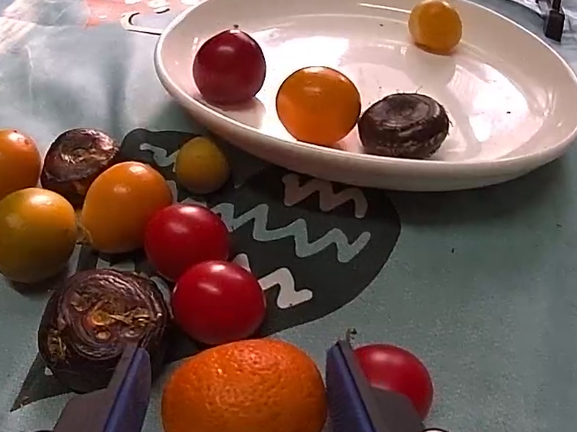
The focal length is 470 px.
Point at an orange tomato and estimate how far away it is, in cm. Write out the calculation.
Pixel: (316, 98)
Endpoints: (289, 75), (347, 133)
Apparent size = √((347 - 289)² + (133 - 75)²) = 82 px
True size ≈ 3.8 cm
Distance from the camera = focal length × true size / apparent size = 470 × 3.8 / 82 = 21.8 cm
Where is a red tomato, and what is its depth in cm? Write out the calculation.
Pixel: (218, 297)
Endpoints: (173, 310), (262, 292)
Apparent size = √((262 - 173)² + (310 - 292)²) = 91 px
True size ≈ 3.0 cm
Distance from the camera = focal length × true size / apparent size = 470 × 3.0 / 91 = 15.5 cm
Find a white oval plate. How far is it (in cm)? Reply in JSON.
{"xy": [514, 102], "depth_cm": 24.7}
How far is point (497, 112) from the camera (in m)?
0.241
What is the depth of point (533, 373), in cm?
13.7
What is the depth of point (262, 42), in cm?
31.2
